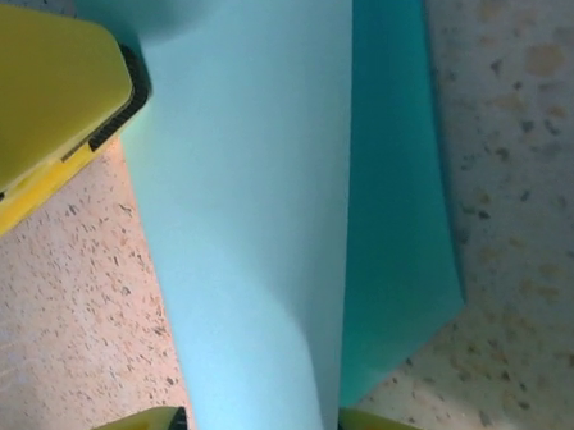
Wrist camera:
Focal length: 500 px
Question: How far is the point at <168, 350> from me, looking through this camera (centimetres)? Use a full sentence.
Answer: Measured from the camera, the point at <168, 350> is 17.1 centimetres away.

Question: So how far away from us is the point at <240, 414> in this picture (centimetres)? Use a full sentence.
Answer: In camera coordinates, the point at <240, 414> has a depth of 14.8 centimetres.

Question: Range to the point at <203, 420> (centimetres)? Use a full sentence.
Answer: In camera coordinates, the point at <203, 420> has a depth of 16.4 centimetres.

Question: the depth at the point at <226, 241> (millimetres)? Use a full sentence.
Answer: From the lens, the point at <226, 241> is about 127 millimetres away.

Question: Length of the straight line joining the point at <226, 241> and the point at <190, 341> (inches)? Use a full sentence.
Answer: The actual distance between the point at <226, 241> and the point at <190, 341> is close to 1.8 inches.

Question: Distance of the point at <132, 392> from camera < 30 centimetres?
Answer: Yes.

